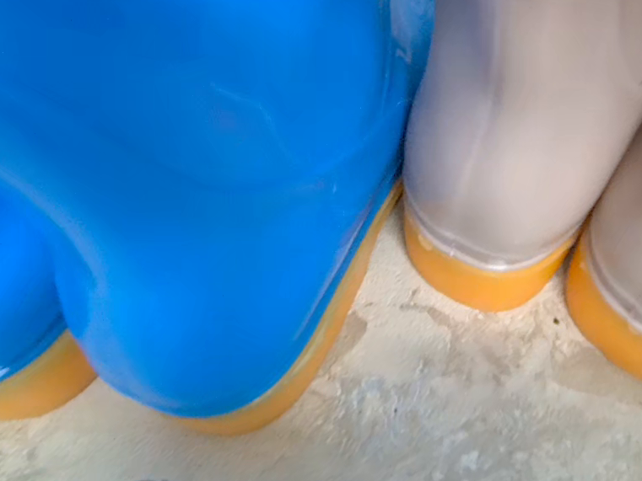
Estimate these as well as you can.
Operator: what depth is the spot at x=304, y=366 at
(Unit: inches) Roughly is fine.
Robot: 6
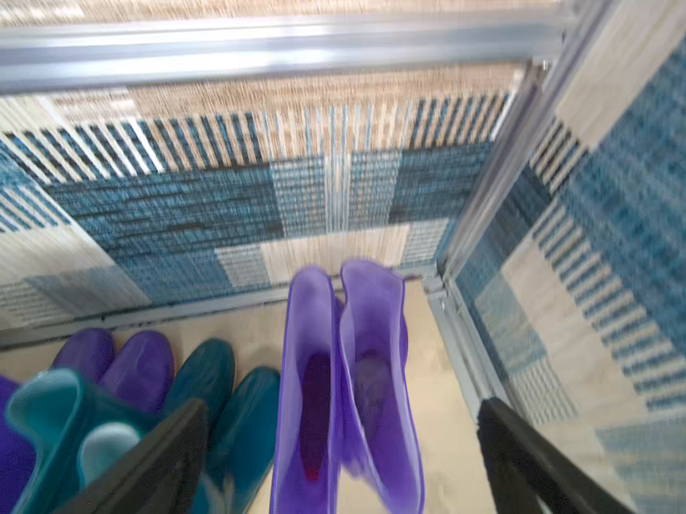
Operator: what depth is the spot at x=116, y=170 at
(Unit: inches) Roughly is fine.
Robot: 13
